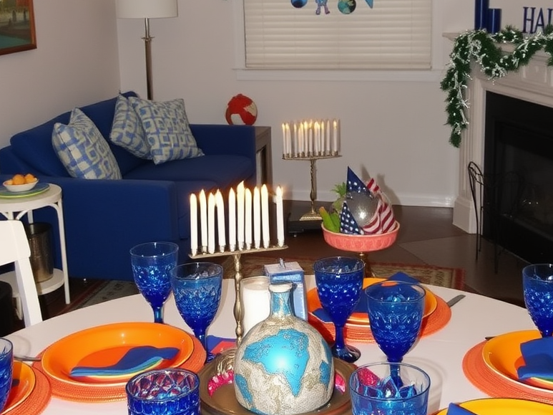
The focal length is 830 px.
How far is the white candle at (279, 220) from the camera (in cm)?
153.2
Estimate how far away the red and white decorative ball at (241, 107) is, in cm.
595.3
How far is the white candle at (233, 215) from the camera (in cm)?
158.3
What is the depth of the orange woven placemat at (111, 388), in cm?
158.5
